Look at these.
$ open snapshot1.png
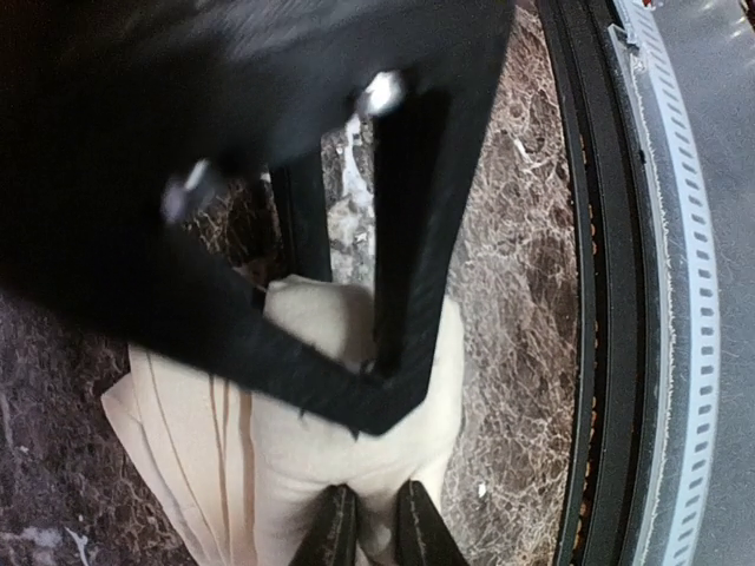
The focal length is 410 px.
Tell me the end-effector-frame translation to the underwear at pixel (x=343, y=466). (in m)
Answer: 0.008 metres left; 0.016 metres up; 0.002 metres back
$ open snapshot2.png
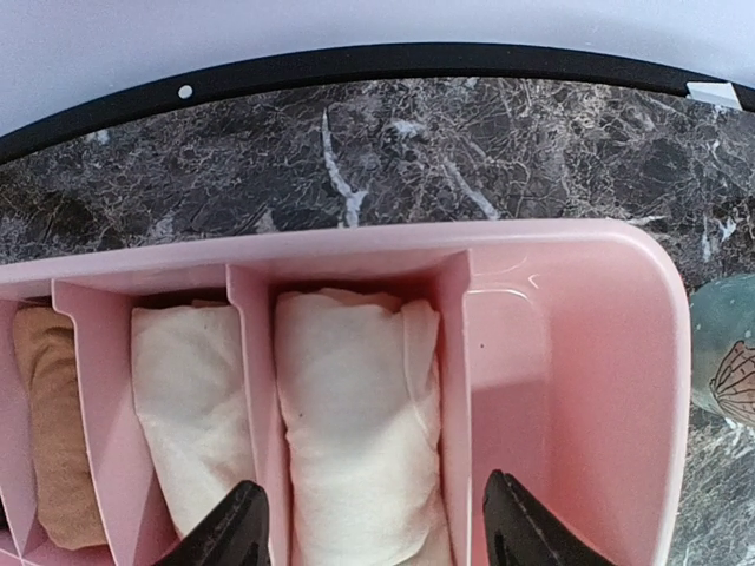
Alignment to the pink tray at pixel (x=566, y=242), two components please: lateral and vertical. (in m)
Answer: 0.049 metres right; 0.058 metres up
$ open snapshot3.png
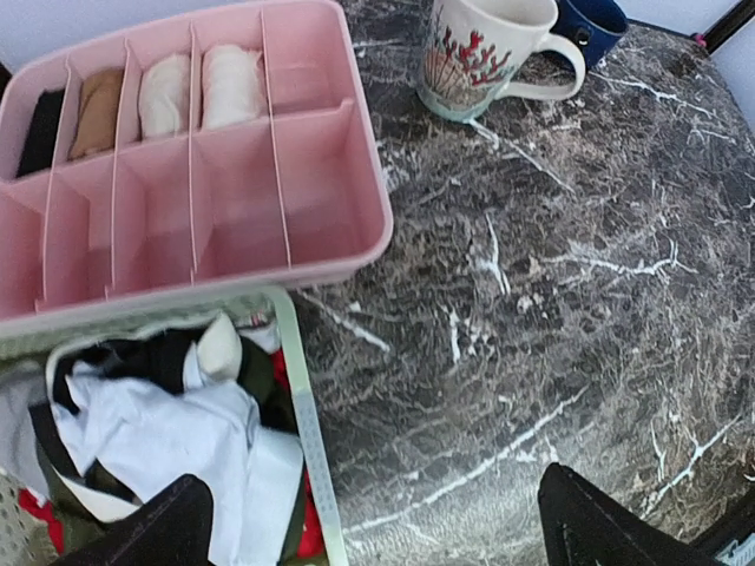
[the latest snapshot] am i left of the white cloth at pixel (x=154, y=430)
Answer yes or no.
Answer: no
